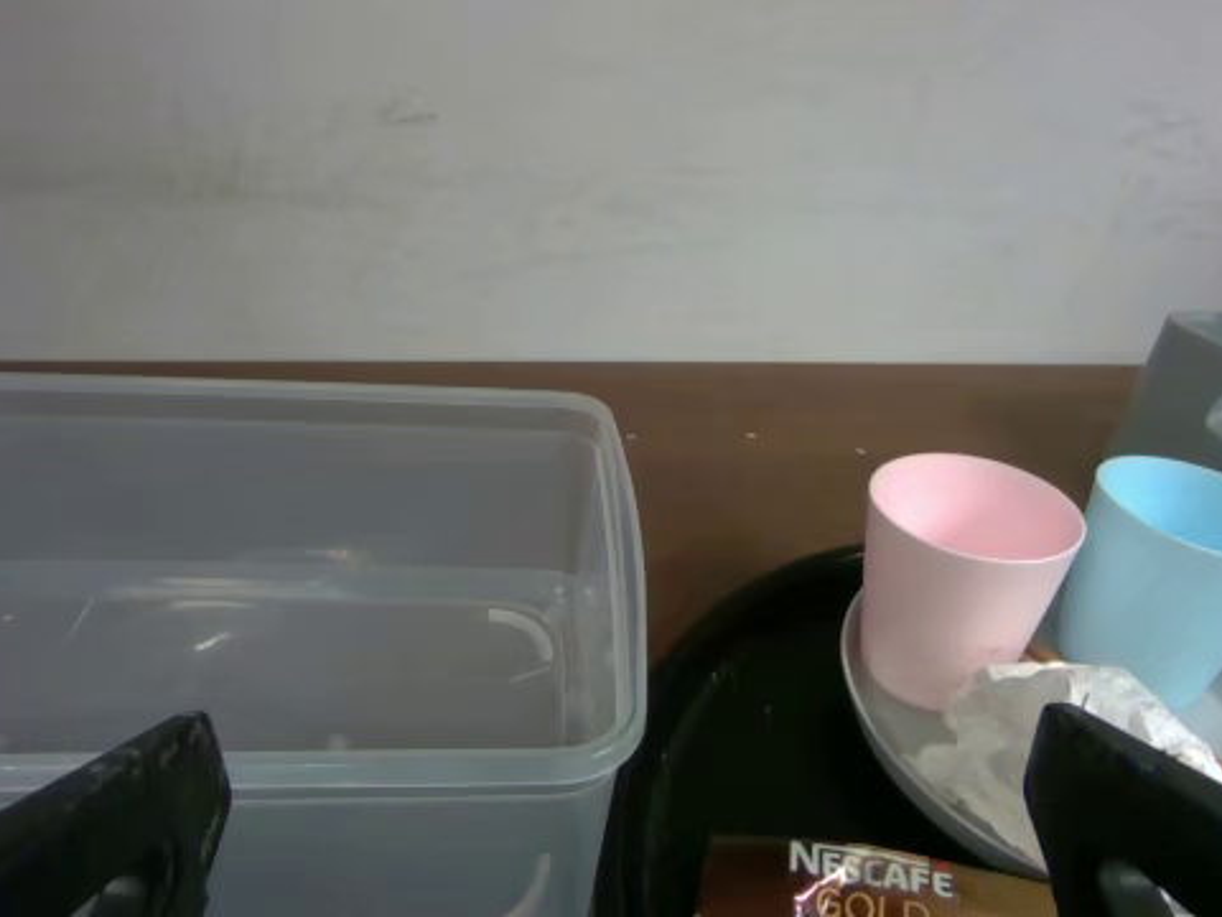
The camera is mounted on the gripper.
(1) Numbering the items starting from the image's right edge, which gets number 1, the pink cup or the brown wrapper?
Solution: the pink cup
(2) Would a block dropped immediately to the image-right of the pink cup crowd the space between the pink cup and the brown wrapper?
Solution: no
